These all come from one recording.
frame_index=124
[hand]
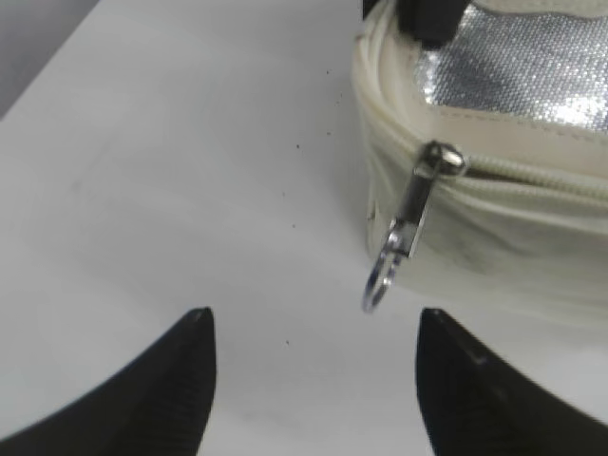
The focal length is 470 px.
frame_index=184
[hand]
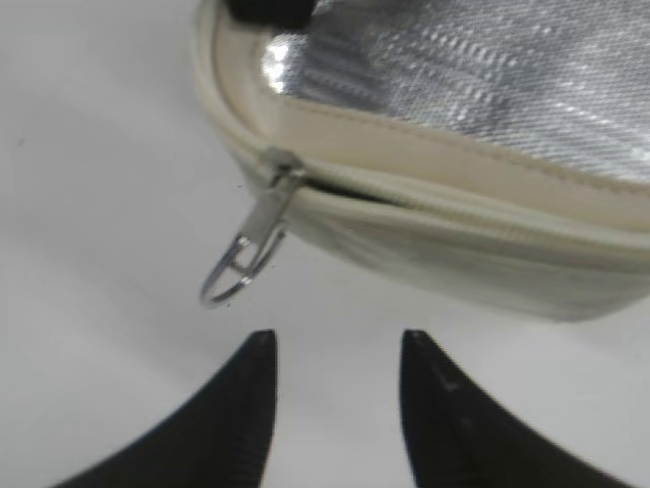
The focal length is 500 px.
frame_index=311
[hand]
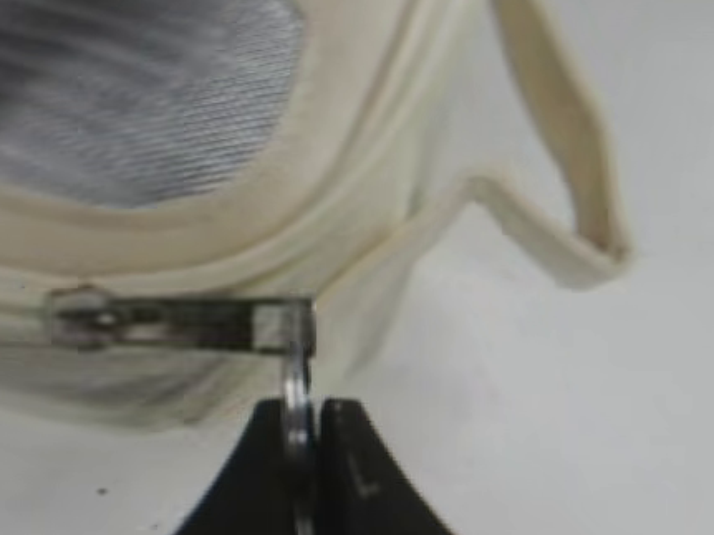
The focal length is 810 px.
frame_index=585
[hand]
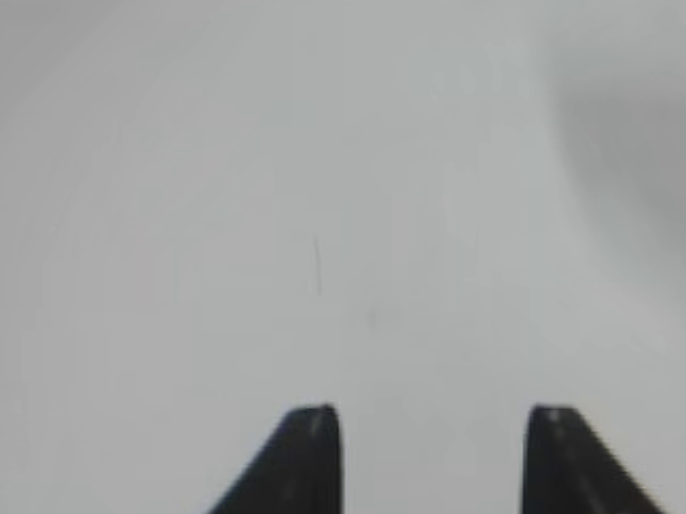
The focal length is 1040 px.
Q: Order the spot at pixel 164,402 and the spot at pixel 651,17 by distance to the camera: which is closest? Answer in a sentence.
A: It's the spot at pixel 164,402.
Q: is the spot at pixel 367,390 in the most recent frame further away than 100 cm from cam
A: Nope
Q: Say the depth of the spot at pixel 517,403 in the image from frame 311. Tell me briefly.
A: 23.7 cm or so.
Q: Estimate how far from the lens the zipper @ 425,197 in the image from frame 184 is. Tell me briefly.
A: Roughly 10.8 cm from the viewpoint.
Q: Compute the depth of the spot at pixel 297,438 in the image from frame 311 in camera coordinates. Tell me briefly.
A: 10.4 cm or so.
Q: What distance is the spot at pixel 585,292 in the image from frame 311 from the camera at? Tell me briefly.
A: Roughly 24.6 cm from the viewpoint.
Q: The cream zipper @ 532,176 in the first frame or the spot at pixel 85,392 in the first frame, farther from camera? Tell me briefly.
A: the spot at pixel 85,392 in the first frame
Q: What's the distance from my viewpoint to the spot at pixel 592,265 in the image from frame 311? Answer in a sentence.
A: It's roughly 24.7 cm from the lens.
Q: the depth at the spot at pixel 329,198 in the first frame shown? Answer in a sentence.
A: I'd estimate 27.7 cm.
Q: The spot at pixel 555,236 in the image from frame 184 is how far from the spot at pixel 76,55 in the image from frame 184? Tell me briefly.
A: About 31.3 cm.
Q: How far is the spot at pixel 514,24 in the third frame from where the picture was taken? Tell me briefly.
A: About 27.1 cm from the camera.
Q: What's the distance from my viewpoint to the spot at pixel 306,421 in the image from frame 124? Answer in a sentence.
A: The spot at pixel 306,421 in the image from frame 124 sits about 22.9 cm away.
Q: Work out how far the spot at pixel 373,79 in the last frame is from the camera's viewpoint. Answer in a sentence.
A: The spot at pixel 373,79 in the last frame sits about 57.7 cm away.
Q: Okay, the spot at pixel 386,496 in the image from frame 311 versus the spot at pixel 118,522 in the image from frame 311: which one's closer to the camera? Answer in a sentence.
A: I'd say the spot at pixel 386,496 in the image from frame 311.
